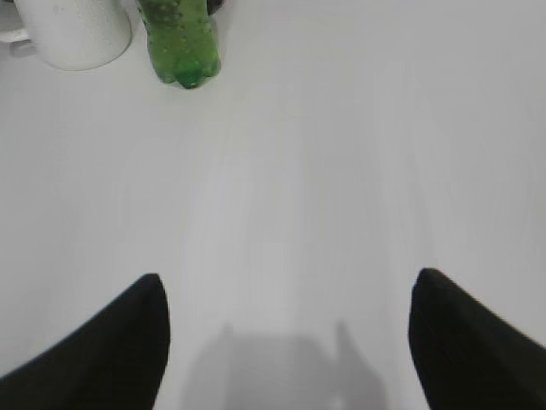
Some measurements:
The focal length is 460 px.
### Find the distance between the white mug and the camera. I need it in metres.
The white mug sits about 0.409 m away.

### Which horizontal and vertical shift centers the end effector on the white mug (metres)?
That's 0.181 m to the left and 0.044 m up.

